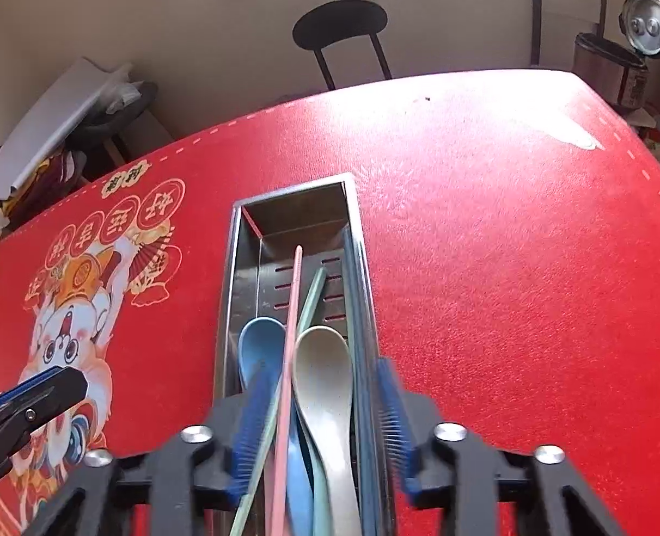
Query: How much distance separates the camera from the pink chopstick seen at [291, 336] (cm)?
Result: 20
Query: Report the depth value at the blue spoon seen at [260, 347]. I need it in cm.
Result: 21
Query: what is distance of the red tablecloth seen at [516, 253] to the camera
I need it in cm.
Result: 22
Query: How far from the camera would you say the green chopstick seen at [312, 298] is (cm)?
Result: 23
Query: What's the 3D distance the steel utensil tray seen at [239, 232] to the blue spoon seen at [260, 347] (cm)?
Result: 9
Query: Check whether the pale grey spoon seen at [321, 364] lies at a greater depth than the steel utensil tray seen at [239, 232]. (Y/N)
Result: N
